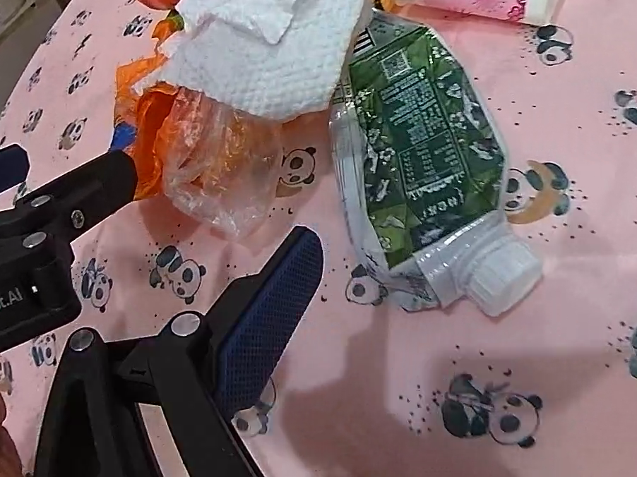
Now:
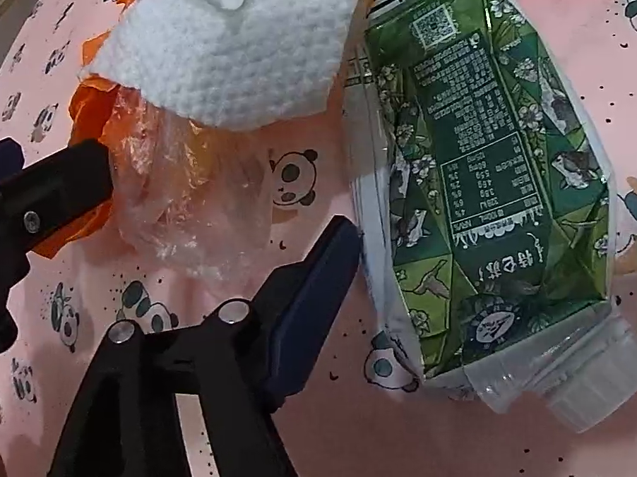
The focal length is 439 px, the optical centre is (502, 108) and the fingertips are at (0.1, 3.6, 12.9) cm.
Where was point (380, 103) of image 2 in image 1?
[357, 115]
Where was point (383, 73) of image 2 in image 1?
[359, 95]
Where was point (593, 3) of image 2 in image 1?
[513, 44]
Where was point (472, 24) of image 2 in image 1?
[420, 62]
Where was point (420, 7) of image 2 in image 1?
[385, 51]
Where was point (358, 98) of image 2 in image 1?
[342, 112]
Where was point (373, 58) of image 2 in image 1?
[353, 85]
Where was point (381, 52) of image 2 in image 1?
[359, 81]
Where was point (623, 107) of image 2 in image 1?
[529, 115]
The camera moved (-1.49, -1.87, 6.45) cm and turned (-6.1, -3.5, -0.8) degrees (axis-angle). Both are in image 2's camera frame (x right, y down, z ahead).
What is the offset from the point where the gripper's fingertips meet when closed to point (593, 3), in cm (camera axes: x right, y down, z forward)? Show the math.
In image 1: (513, 44)
Lens distortion: small
Without the rotation = (513, 44) rotated by (6.1, 3.5, 0.8) degrees = (542, -5)
Shift in x = 542 - 593 = -51 px
Pixels from centre = 542 - 502 = 40 px
Depth = (focal length * move right - pixels from centre * move ahead) / shift = (439 * (-1.49) - 40 * 6.45) / (-51) = (-654.11 - 258) / (-51) = -912.11 / (-51) = 17.9 cm
Right of the camera ≈ 3.9 cm
Down from the camera ≈ -4.4 cm
From the fingertips = (right, down, depth) - fingertips = (3.9, -4.4, 17.9) - (0.1, 3.6, 12.9) = (3.8, -8.0, 5.0) cm
If I closed now, would that point be between the fingertips? no
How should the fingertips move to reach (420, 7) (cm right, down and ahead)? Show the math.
In image 1: (385, 51)
Lens distortion: small
Without the rotation = (385, 51) rotated by (6.1, 3.5, 0.8) degrees = (412, 2)
Shift in x = 412 - 420 = -8 px, too small to triangulate
Depth by eye ≈ 13.6 cm
Right of the camera = (x - centre x) * depth / focal length = (420 - 502) * 13.6 / 439 = -2.5 cm
Down from the camera = (y - centre y) * depth / focal length = (7 - 108) * 13.6 / 439 = -3.1 cm
From the fingertips = (right, down, depth) - fingertips = (-2.5, -3.1, 13.6) - (0.1, 3.6, 12.9) = (-2.6, -6.7, 0.7) cm
If I closed now, would that point be between the fingertips? no
